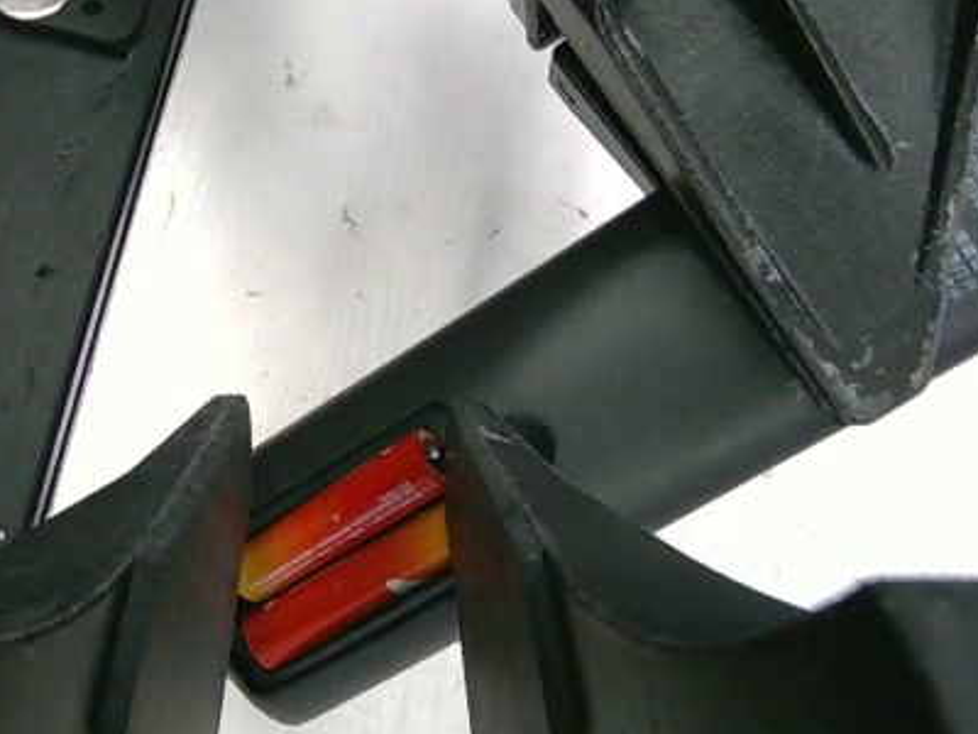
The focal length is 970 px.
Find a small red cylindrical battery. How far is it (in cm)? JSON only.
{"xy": [397, 480], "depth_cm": 14.6}
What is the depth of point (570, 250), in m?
0.155
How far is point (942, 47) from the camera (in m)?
0.128
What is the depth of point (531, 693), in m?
0.077
